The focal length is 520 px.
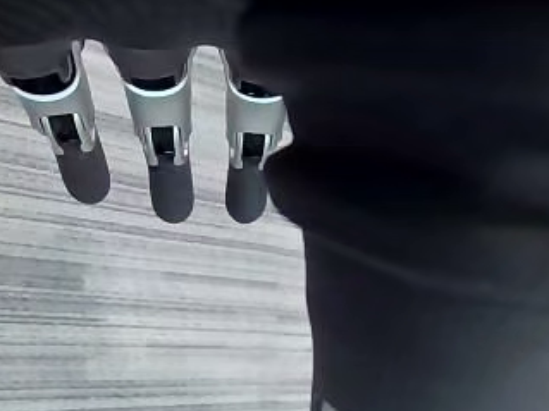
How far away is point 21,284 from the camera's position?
21.73 inches

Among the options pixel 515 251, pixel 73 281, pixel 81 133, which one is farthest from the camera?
pixel 73 281

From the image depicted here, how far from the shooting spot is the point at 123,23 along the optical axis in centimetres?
8.5

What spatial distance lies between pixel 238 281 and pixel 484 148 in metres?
0.647

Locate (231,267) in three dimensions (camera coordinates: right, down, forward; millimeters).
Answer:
(-59, 84, 691)

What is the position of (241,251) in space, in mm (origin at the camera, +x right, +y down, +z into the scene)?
(-45, 64, 704)

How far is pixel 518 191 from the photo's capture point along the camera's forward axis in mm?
58

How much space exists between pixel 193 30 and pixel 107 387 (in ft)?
1.874

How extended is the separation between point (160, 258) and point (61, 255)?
0.116 meters

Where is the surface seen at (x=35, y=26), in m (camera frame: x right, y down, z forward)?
(-0.038, -0.028, 0.087)

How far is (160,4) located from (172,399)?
601 millimetres

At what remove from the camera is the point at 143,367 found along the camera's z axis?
1.962 feet

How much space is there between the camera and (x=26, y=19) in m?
0.085

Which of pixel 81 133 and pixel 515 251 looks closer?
pixel 515 251

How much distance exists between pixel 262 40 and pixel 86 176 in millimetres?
123

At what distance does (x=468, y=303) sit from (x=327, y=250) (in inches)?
0.73

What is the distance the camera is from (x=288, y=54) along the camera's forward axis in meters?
0.064

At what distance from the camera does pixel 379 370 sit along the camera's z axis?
0.068m

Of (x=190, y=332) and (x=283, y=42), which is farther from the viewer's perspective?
(x=190, y=332)

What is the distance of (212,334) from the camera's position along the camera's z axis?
653mm

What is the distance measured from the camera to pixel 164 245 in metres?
0.647

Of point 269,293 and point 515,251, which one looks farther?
point 269,293

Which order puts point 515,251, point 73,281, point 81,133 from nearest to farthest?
point 515,251 → point 81,133 → point 73,281
